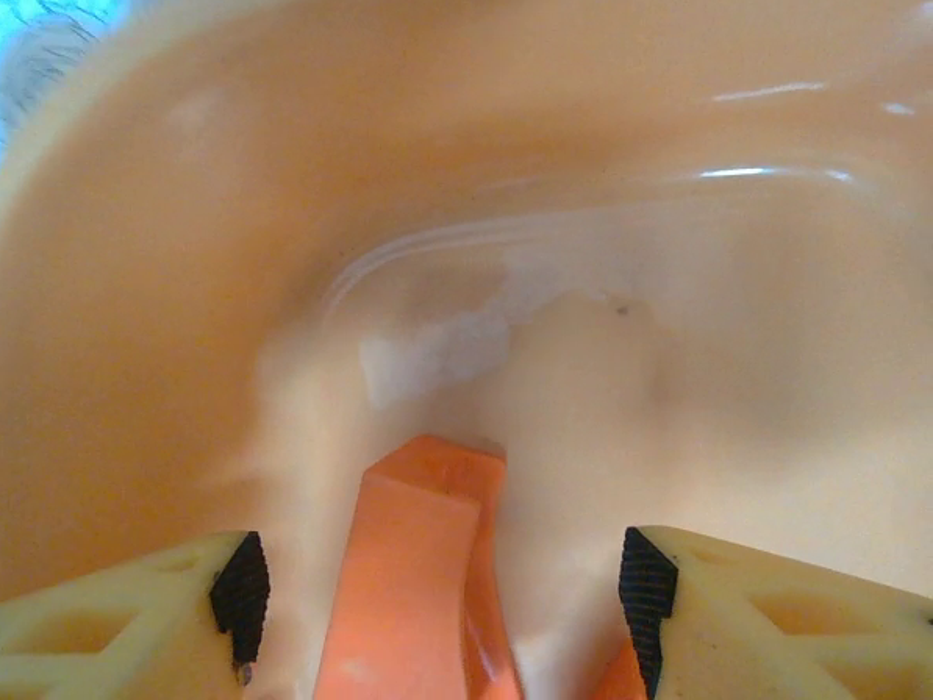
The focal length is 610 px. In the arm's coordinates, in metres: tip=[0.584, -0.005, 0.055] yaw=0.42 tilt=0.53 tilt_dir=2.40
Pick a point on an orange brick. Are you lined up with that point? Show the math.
Orange brick: pixel (408, 577)
Spot straight below the gripper: (445, 557)
Offset right in the image ≈ -0.006 m
Offset up in the image ≈ -0.003 m
Image right, in the arm's axes = (cos(yaw), sin(yaw)) = (cos(0.42), sin(0.42)) = (0.913, 0.408)
Image up, in the arm's axes = (-sin(yaw), cos(yaw)) = (-0.408, 0.913)
Move = offset right × image right + offset up × image up = -0.006 × (0.913, 0.408) + (-0.003) × (-0.408, 0.913) = (-0.004, -0.005) m
New position = tip + move = (0.584, -0.005) + (-0.004, -0.005) = (0.580, -0.010) m
Length of the move = √((-0.004)² + (-0.005)²) = 0.006 m
Lined up (within 0.02 m)? 0.006 < 0.02, so yes
